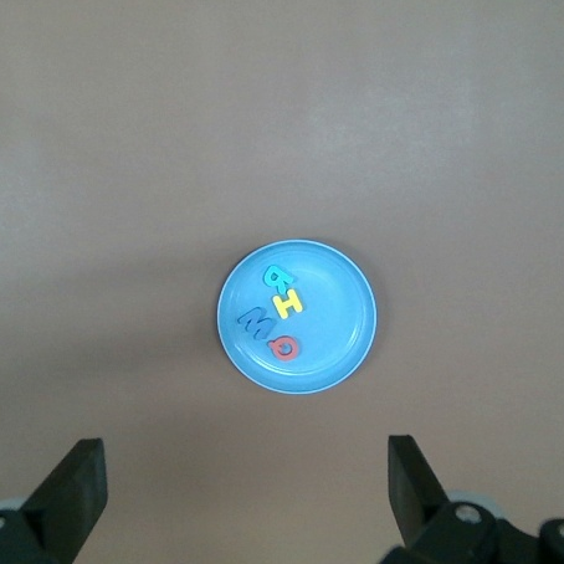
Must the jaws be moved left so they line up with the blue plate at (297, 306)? Nope.
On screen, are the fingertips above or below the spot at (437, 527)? Above.
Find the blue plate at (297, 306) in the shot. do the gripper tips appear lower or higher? Lower.
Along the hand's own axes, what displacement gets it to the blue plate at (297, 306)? Right by 3.8 cm; down by 4.1 cm; forward by 44.6 cm.
